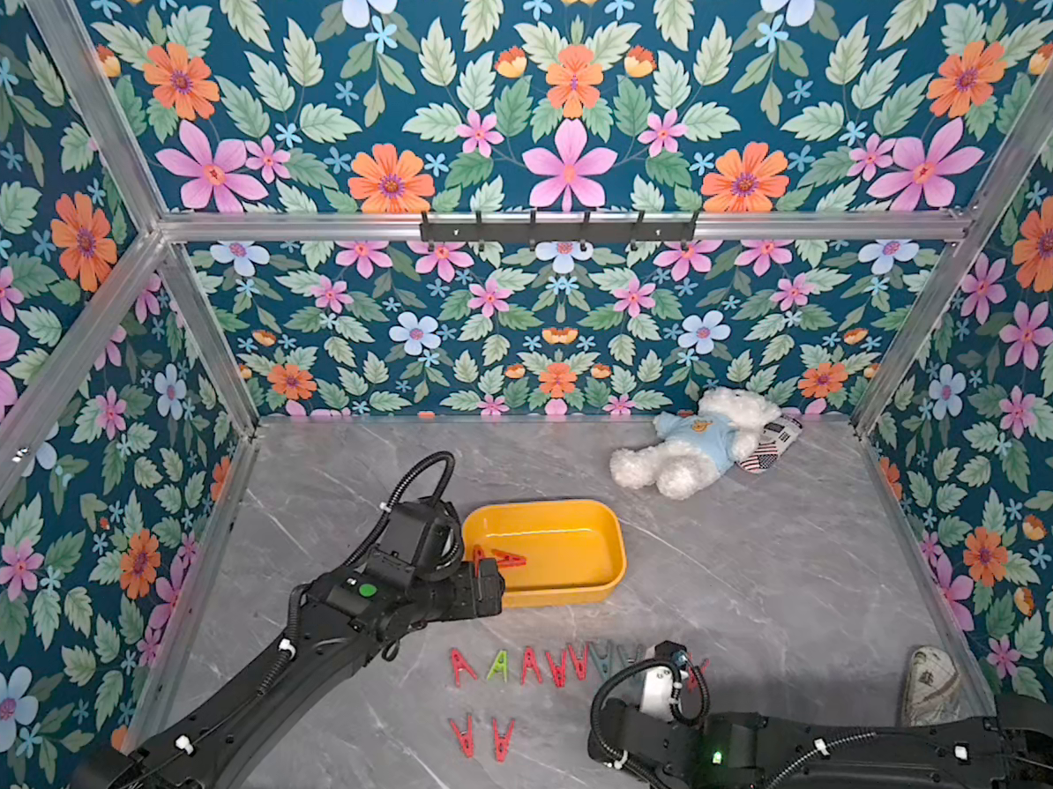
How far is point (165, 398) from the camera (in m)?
1.02
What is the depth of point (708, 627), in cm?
96.0
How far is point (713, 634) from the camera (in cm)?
95.6
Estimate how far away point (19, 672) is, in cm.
73.0
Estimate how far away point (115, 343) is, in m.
0.89
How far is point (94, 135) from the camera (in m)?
0.83
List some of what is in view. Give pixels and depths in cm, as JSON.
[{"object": "red clothespin row", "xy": [459, 662], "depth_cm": 91.9}, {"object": "white teddy bear blue shirt", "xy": [693, 449], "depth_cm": 108.0}, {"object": "patterned pouch near bear", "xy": [777, 435], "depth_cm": 115.9}, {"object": "black hook rail", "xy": [481, 230], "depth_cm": 93.8}]
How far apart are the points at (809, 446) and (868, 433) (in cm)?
16.4
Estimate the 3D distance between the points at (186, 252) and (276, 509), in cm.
42.8
